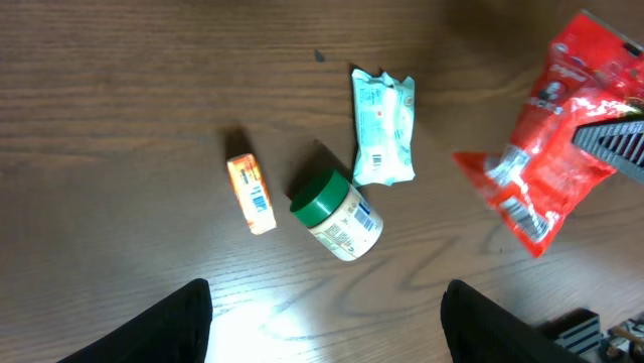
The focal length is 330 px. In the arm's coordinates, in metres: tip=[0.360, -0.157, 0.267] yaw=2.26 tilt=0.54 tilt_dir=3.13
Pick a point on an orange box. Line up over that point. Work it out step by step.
Orange box: pixel (249, 186)
Where the gripper would land: (231, 199)
Error right in the picture ≈ 0.011 m
Error up in the picture ≈ 0.018 m
Picture right, in the arm's axes = (cos(yaw), sin(yaw)) = (cos(2.26), sin(2.26)) = (-0.636, 0.772)
Picture up, in the arm's axes = (-sin(yaw), cos(yaw)) = (-0.772, -0.636)
Move = error right * picture right + error up * picture up = 0.011 * (-0.636, 0.772) + 0.018 * (-0.772, -0.636) = (-0.021, -0.003) m
New position = tip + move = (0.360, -0.157) + (-0.021, -0.003) = (0.339, -0.160) m
Length of the move = sqrt((-0.021)^2 + (-0.003)^2) = 0.021 m
Lined up before moving (within 0.02 m)? 0.021 >= 0.02, so no
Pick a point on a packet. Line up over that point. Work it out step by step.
Packet: pixel (383, 96)
Where the gripper would land: (231, 199)
Error right in the picture ≈ 0.166 m
Error up in the picture ≈ 0.117 m
Picture right, in the arm's axes = (cos(yaw), sin(yaw)) = (cos(2.26), sin(2.26)) = (-0.636, 0.772)
Picture up, in the arm's axes = (-sin(yaw), cos(yaw)) = (-0.772, -0.636)
Move = error right * picture right + error up * picture up = 0.166 * (-0.636, 0.772) + 0.117 * (-0.772, -0.636) = (-0.196, 0.054) m
New position = tip + move = (0.360, -0.157) + (-0.196, 0.054) = (0.164, -0.103) m
Length of the move = sqrt((-0.196)^2 + 0.054^2) = 0.203 m
Lined up before moving (within 0.02 m)? 0.203 >= 0.02, so no
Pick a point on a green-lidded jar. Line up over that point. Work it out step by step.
Green-lidded jar: pixel (332, 210)
Where the gripper would land: (231, 199)
Error right in the picture ≈ 0.089 m
Error up in the picture ≈ -0.006 m
Picture right, in the arm's axes = (cos(yaw), sin(yaw)) = (cos(2.26), sin(2.26)) = (-0.636, 0.772)
Picture up, in the arm's axes = (-sin(yaw), cos(yaw)) = (-0.772, -0.636)
Move = error right * picture right + error up * picture up = 0.089 * (-0.636, 0.772) + (-0.006) * (-0.772, -0.636) = (-0.052, 0.073) m
New position = tip + move = (0.360, -0.157) + (-0.052, 0.073) = (0.308, -0.084) m
Length of the move = sqrt((-0.052)^2 + 0.073^2) = 0.090 m
Lined up before moving (within 0.02 m)? 0.090 >= 0.02, so no
